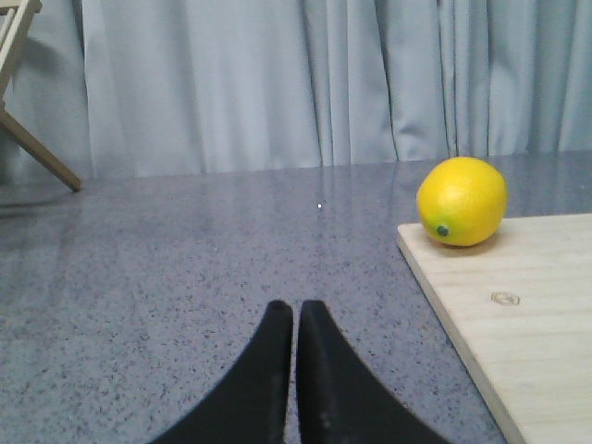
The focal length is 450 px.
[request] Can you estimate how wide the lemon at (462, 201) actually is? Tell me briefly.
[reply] Close to 7 cm.
